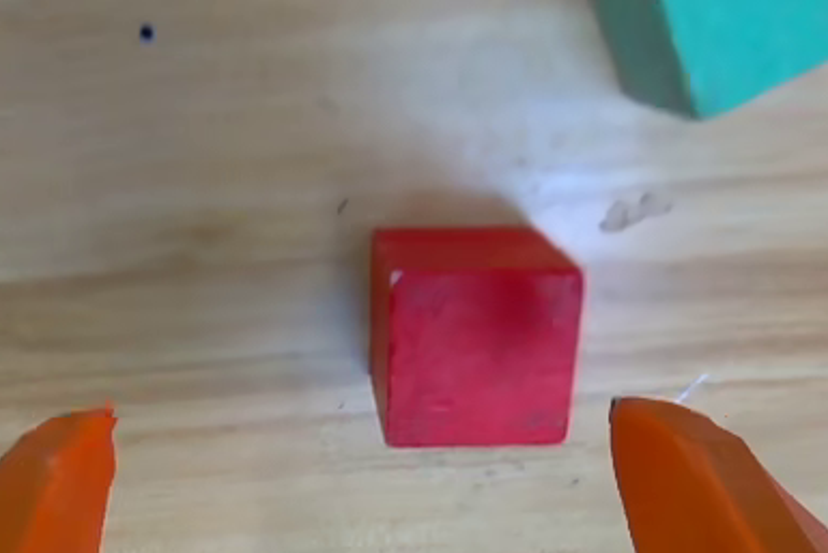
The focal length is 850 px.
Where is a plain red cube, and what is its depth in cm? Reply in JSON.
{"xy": [472, 306], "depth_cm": 17.2}
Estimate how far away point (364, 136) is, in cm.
19.8
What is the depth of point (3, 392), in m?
0.223
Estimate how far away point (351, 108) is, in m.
0.195
